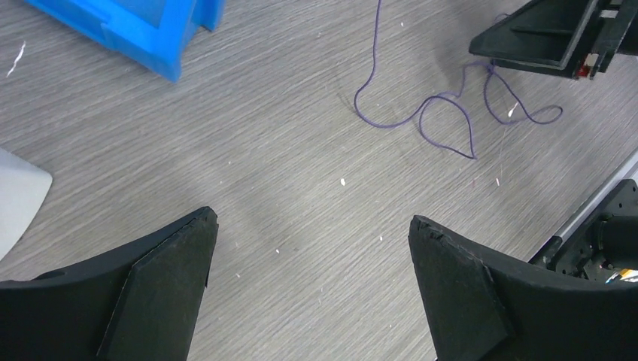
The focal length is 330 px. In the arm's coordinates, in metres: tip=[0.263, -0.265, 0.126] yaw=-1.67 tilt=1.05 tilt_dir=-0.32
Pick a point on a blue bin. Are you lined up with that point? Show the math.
Blue bin: pixel (144, 28)
Where the gripper would land if it went straight down: (262, 223)
Offset right in the image ≈ -0.083 m
Offset up in the image ≈ 0.108 m
Image right, in the arm's axes = (cos(yaw), sin(yaw)) = (cos(-1.67), sin(-1.67)) = (-0.099, -0.995)
Image up, in the arm's axes = (-sin(yaw), cos(yaw)) = (0.995, -0.099)
Move = offset right * image right + offset up * image up = -0.083 * (-0.099, -0.995) + 0.108 * (0.995, -0.099) = (0.116, 0.072) m
Target = tip + move = (0.263, -0.265) + (0.116, 0.072) = (0.379, -0.193) m
Distance to move = sqrt(0.116^2 + 0.072^2) = 0.137 m
Lined up (within 0.02 m)? 0.137 >= 0.02, so no
